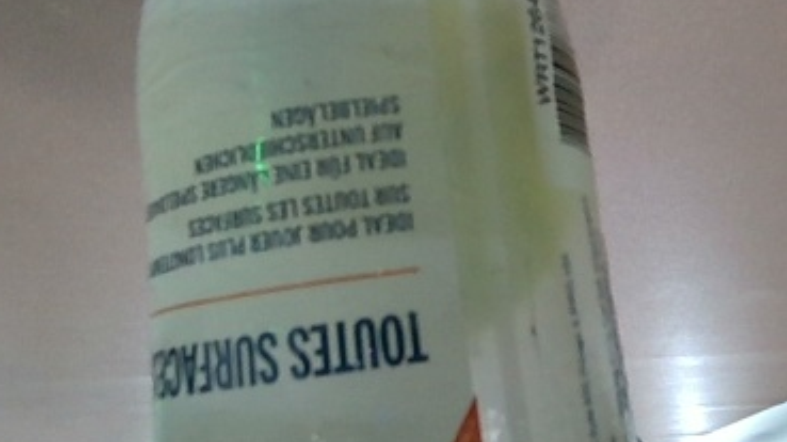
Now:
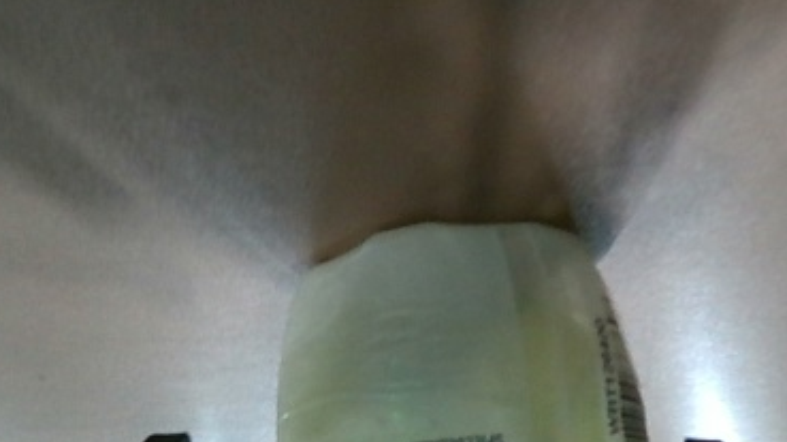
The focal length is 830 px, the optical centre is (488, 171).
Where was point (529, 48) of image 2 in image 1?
out of view
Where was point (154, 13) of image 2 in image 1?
out of view
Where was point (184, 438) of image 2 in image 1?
on the gripper
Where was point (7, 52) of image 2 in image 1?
out of view
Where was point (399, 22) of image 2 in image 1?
out of view
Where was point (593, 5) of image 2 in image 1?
out of view
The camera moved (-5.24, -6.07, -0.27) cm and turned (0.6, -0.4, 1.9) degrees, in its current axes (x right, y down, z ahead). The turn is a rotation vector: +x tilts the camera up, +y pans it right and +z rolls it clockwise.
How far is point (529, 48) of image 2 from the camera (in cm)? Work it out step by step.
Match in image 1: out of view, so can't triangulate
Depth ≈ 10.9 cm
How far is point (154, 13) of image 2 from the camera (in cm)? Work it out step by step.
Match in image 1: out of view, so can't triangulate
Depth ≈ 9.5 cm
